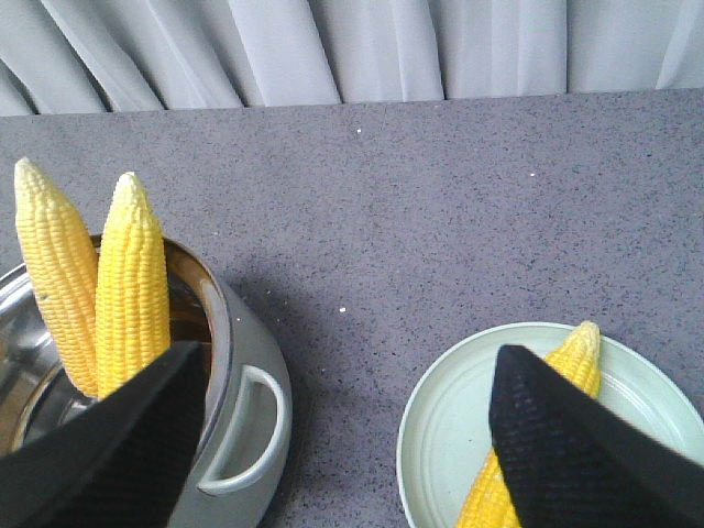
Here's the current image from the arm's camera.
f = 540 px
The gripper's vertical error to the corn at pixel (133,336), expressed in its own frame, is 110 mm down.
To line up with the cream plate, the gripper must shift right.
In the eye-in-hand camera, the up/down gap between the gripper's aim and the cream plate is 194 mm down.
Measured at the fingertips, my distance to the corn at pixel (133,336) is 274 mm.
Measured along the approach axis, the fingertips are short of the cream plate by 214 mm.
